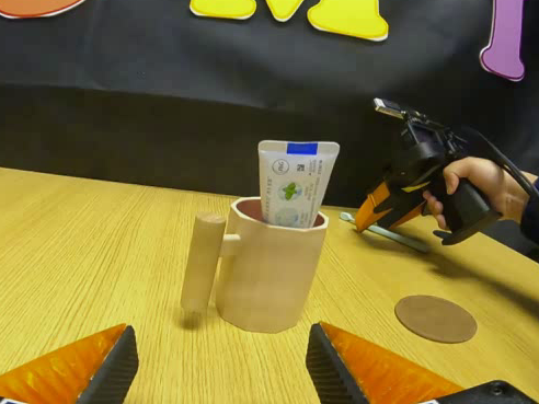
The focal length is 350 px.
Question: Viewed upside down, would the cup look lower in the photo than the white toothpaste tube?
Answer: No.

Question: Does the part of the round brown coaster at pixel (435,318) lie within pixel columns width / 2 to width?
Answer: Yes.

